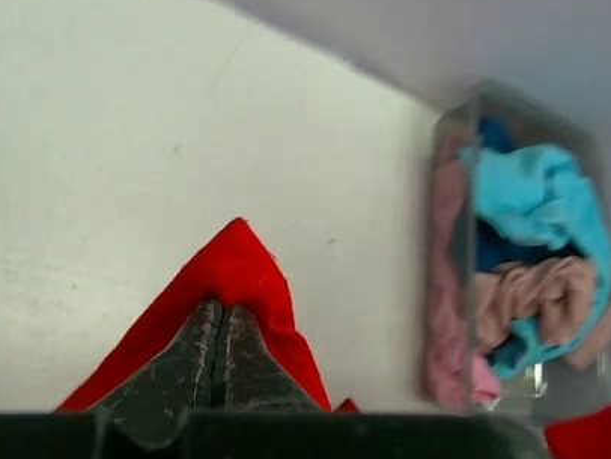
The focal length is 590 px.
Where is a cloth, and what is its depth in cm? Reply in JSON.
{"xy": [551, 289], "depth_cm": 67.3}
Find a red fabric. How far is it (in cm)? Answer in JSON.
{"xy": [234, 270], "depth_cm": 14.3}
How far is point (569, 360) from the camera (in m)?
0.81
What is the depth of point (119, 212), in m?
0.53
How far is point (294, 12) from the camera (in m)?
0.63
